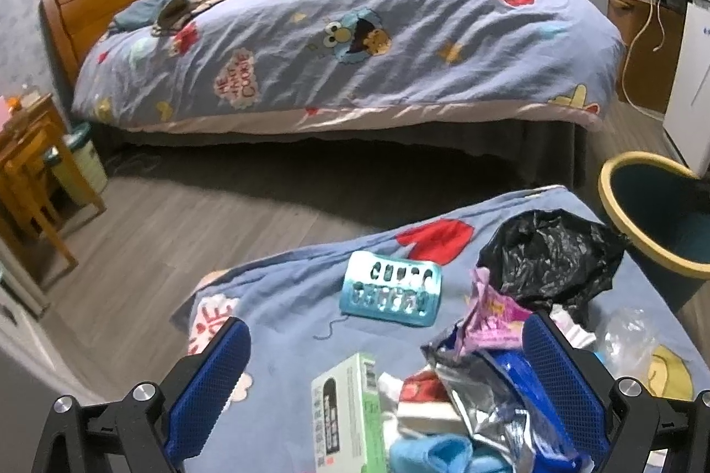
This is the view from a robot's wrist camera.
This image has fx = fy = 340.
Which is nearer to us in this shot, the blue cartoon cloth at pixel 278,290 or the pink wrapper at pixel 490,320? pink wrapper
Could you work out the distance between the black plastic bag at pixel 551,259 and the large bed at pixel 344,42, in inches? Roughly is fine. 22
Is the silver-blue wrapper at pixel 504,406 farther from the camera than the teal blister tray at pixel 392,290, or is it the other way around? teal blister tray
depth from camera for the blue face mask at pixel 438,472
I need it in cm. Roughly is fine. 16
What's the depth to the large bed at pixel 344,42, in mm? 614
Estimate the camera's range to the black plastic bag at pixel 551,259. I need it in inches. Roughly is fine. 12
